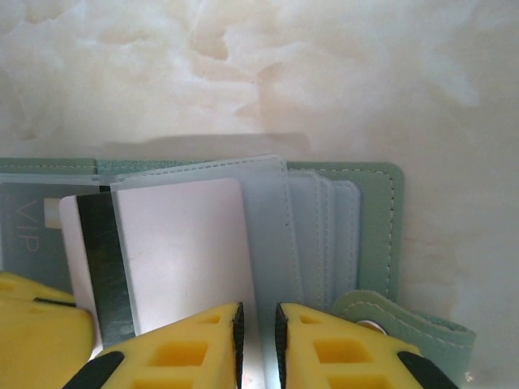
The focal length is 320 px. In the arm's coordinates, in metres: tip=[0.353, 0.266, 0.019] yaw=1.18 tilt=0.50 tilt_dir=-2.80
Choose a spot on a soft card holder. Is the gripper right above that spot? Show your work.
Soft card holder: at (379, 235)
Going straight down, the gripper lands at: (261, 318)
Gap right in the picture ≈ 0.032 m
Gap up in the picture ≈ 0.025 m
Picture right, in the arm's axes = (cos(yaw), sin(yaw)) = (cos(1.18), sin(1.18)) = (0.381, 0.925)
Picture up, in the arm's axes = (-sin(yaw), cos(yaw)) = (-0.925, 0.381)
Move = gap right * picture right + gap up * picture up = 0.032 * (0.381, 0.925) + 0.025 * (-0.925, 0.381) = (-0.011, 0.039) m
Target = tip + move = (0.353, 0.266) + (-0.011, 0.039) = (0.342, 0.305) m
Distance to move = sqrt((-0.011)^2 + 0.039^2) = 0.041 m
Lined up (within 0.02 m)? 0.041 >= 0.02, so no
